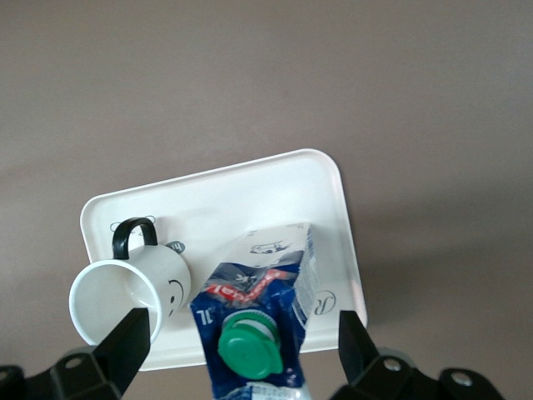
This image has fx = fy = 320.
**Question:** Q: lateral offset of the milk at pixel (x=262, y=320) from the end effector's fingertips. [mm]
**Answer:** 8 millimetres right

**Question:** What depth does the camera see the milk at pixel (x=262, y=320) at? [mm]
**Answer:** 167 millimetres

